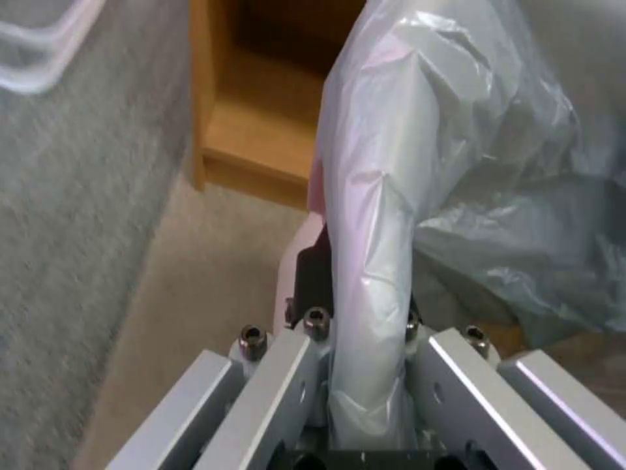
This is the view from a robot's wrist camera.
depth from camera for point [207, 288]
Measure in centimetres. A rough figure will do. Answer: I'd estimate 41 centimetres.
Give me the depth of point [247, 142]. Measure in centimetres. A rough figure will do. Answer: Roughly 45 centimetres from the viewpoint.
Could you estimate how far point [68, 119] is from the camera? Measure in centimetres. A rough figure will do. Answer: The camera is 46 centimetres from point [68, 119].
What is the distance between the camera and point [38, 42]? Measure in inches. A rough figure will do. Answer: 20 inches, roughly.
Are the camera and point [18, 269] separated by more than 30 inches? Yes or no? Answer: No.
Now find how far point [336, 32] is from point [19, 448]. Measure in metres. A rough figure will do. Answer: Roughly 0.62 metres in a straight line.
